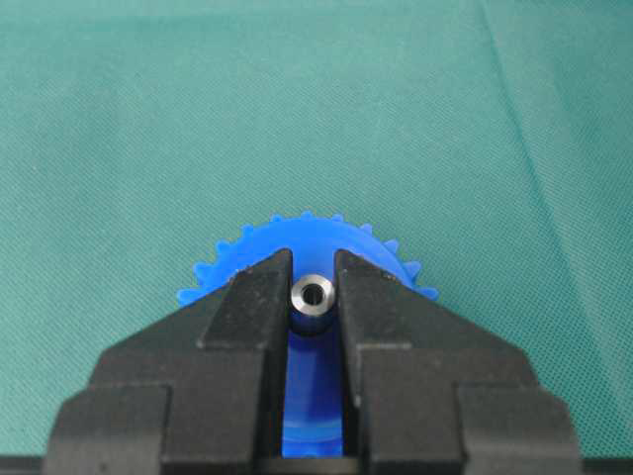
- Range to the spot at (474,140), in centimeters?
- 25.3 cm
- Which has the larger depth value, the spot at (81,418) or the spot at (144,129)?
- the spot at (144,129)
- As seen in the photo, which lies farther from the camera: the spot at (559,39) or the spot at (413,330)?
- the spot at (559,39)
